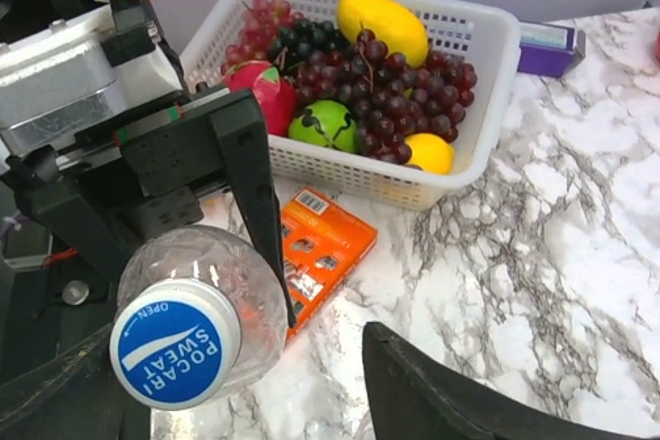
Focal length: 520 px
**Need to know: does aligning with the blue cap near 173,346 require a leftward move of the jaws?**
Yep.

